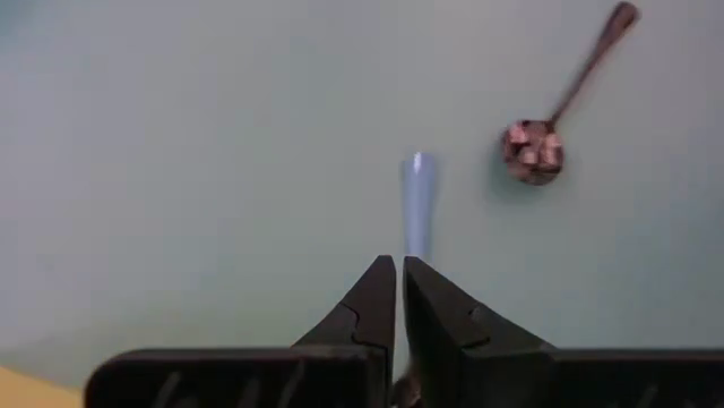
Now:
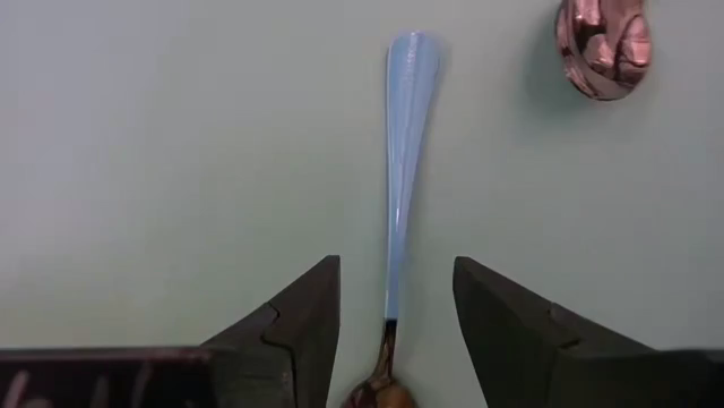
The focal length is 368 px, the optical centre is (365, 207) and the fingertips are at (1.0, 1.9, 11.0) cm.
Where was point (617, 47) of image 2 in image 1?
[537, 154]
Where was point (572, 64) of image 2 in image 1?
[513, 165]
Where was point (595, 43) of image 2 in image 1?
[523, 152]
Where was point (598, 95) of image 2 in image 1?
[530, 183]
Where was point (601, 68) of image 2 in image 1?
[530, 167]
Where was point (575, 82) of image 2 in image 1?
[517, 176]
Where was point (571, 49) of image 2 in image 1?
[511, 157]
